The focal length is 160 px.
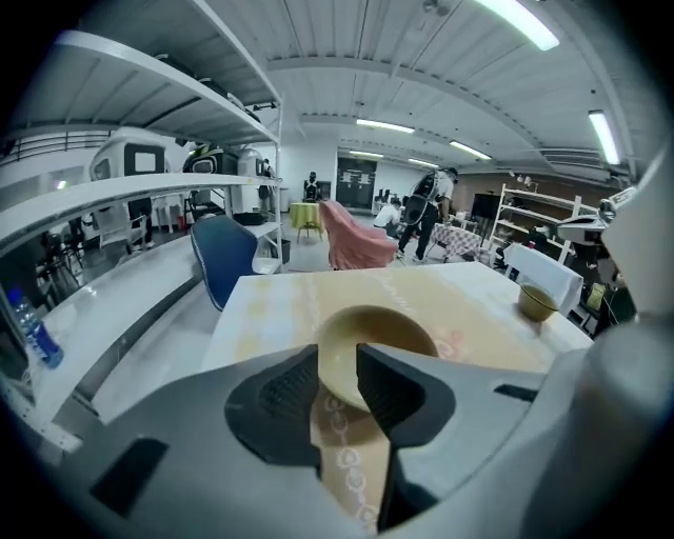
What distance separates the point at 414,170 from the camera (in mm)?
4853

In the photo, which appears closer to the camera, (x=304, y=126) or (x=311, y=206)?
(x=311, y=206)

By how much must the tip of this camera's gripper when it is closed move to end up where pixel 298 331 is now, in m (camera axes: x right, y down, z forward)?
(-0.062, 0.034, 0.097)

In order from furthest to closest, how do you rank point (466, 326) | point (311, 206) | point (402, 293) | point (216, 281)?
point (311, 206) → point (216, 281) → point (402, 293) → point (466, 326)

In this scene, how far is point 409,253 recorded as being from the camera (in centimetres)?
291.5

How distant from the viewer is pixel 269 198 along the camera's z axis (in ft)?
14.369

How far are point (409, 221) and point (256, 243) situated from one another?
207.1 cm

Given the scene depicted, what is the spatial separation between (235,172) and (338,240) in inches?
38.55

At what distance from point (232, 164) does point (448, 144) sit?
498.4 centimetres

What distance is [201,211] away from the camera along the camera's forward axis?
2.325m

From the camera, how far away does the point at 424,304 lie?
270 millimetres

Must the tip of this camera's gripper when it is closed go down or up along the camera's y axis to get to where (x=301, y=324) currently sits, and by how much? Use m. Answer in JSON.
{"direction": "down", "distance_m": 0.029}

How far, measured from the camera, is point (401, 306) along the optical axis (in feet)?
0.864

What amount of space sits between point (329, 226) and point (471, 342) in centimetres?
126.0

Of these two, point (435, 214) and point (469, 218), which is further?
point (469, 218)

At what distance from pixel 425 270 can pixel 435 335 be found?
0.241m

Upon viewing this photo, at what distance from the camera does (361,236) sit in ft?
4.061

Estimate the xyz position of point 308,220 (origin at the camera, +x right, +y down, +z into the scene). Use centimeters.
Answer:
(-52.0, -82.1, 268.5)

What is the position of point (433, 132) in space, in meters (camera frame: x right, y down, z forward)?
(2.406, -3.424, 2.921)

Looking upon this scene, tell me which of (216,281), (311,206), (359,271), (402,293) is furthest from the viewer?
(311,206)

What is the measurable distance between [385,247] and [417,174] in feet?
17.904

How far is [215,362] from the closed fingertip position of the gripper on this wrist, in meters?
0.166

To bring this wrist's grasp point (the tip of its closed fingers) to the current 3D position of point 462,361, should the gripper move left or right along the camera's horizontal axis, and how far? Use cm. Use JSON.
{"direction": "right", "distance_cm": 15.6}

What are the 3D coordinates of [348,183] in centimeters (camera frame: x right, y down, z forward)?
(36.7, -304.4, 536.8)

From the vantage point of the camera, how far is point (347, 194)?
5.549 m

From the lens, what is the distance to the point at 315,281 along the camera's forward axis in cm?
32.1

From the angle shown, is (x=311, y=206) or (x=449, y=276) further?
(x=311, y=206)
